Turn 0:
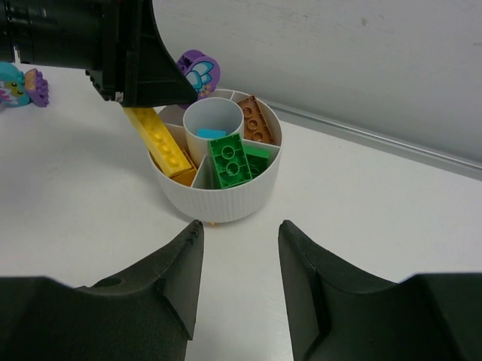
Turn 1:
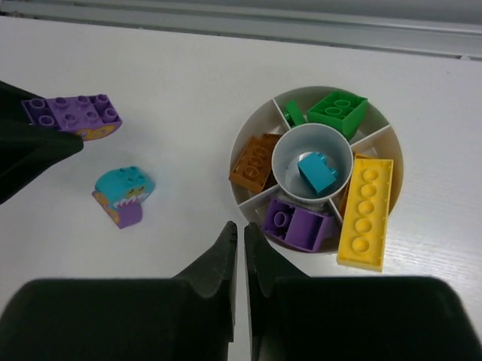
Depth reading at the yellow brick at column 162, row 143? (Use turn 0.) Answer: 31.4 centimetres
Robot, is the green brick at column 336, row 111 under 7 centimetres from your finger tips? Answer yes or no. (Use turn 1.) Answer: no
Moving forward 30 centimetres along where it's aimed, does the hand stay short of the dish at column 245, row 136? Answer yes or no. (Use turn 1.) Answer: no
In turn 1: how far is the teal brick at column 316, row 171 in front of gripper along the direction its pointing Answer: 9.3 centimetres
